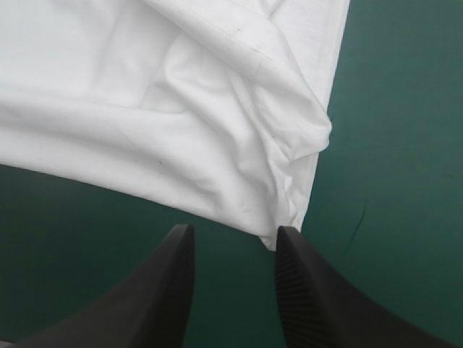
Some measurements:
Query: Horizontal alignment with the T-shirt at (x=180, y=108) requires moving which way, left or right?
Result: The T-shirt at (x=180, y=108)? left.
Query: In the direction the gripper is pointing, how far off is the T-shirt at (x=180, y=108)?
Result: Roughly 141 mm ahead of the tips.
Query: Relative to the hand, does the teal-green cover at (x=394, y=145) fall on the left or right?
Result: Right, that's it.
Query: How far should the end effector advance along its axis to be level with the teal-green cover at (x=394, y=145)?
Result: The teal-green cover at (x=394, y=145) is 126 mm ahead.
